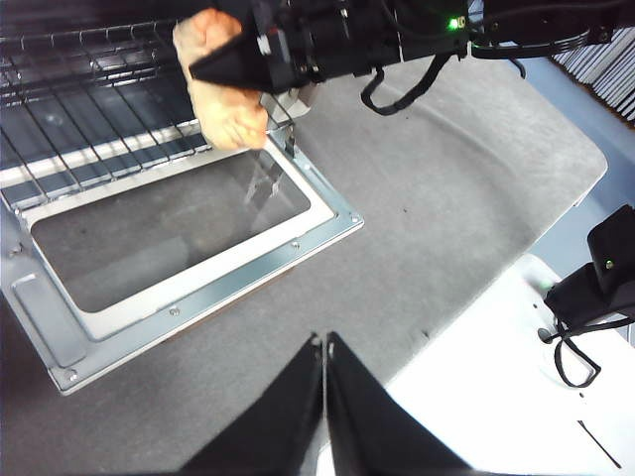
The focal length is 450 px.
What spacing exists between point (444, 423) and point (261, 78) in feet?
1.091

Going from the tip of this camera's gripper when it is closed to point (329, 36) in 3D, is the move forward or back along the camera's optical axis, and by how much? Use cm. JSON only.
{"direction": "forward", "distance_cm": 18.8}

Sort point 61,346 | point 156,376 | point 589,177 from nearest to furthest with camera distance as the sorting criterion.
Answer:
point 61,346 → point 156,376 → point 589,177

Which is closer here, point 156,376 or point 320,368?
point 320,368

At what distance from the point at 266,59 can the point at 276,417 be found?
0.287 metres

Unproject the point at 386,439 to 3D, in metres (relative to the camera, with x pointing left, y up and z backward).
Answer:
(-0.010, -0.032, -0.072)

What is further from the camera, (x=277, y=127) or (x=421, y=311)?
(x=277, y=127)

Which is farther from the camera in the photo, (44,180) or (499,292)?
(499,292)

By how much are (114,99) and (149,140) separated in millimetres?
87

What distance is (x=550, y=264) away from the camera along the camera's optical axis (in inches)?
23.52

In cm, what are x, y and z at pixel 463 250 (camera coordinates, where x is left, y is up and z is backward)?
(-17.0, -1.5, -55.1)

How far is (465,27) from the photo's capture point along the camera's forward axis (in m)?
0.299

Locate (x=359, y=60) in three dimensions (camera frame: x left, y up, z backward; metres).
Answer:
(-0.025, 0.126, -0.320)

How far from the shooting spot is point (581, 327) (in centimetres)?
51.3

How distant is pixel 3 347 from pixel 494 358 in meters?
0.433

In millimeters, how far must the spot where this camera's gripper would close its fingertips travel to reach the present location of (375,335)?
321

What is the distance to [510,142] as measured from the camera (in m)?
0.739

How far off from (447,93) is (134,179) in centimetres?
54.1

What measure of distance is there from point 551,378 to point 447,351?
126 millimetres

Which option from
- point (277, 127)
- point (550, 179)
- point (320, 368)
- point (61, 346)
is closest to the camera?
point (320, 368)

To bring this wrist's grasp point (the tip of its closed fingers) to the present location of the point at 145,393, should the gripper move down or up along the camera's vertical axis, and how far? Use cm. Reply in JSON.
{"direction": "down", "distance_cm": 8.4}

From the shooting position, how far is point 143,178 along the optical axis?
0.418 metres

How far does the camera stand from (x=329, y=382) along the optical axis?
0.098 metres

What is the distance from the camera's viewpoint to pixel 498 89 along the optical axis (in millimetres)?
829

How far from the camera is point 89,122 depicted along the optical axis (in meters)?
0.427

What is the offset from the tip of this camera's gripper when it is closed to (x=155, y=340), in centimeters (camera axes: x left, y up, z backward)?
(11.8, -4.1, -18.8)

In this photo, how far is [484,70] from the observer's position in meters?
0.850
